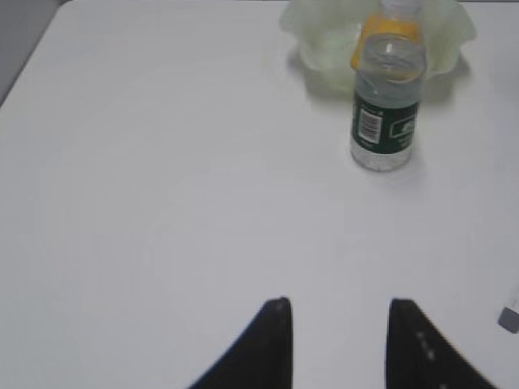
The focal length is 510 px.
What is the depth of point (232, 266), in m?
0.40
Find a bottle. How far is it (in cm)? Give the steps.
Pixel: (391, 61)
Edge pixels: (355, 68), (424, 72)
Size in pixels = √((424 − 355)² + (72 − 68)²) = 69 px
Real size ≈ 5.6 cm
Depth = focal length × real size ÷ size in pixels = 510 × 5.6 ÷ 69 = 41.4 cm
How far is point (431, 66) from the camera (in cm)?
56.7
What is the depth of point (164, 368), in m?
0.35
